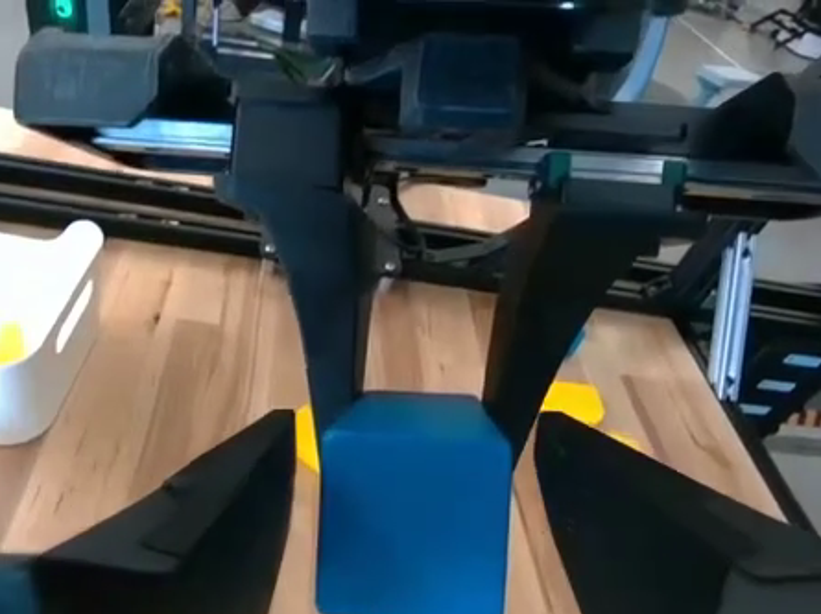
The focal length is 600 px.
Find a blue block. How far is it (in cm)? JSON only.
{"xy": [414, 513], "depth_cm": 11.1}
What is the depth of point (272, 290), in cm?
51.0
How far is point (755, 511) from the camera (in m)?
0.068
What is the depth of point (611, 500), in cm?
8.0
